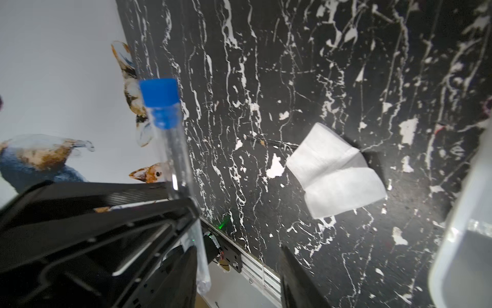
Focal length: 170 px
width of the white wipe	7.9 cm
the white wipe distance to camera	18.7 cm
